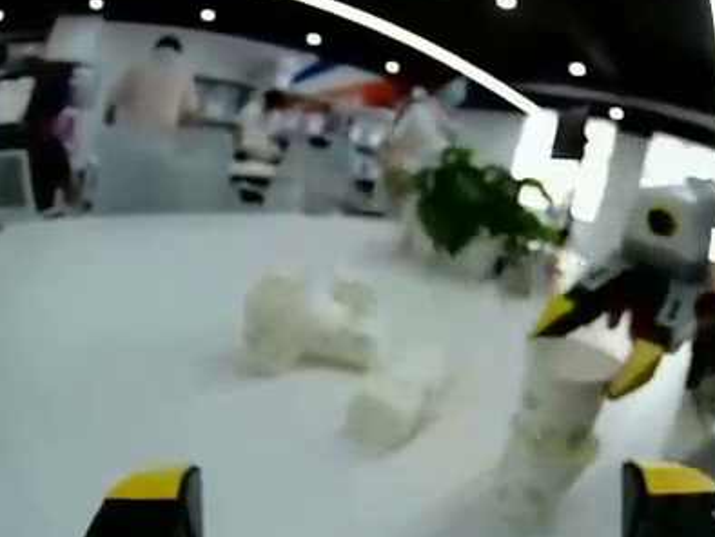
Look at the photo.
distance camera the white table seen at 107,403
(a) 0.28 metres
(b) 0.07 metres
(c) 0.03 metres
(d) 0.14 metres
(a) 0.28 metres
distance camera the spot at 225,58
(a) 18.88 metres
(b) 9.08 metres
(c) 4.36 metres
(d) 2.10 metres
(c) 4.36 metres
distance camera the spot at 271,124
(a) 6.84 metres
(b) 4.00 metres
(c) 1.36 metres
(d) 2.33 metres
(b) 4.00 metres
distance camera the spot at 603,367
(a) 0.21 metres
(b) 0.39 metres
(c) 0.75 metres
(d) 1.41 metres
(a) 0.21 metres
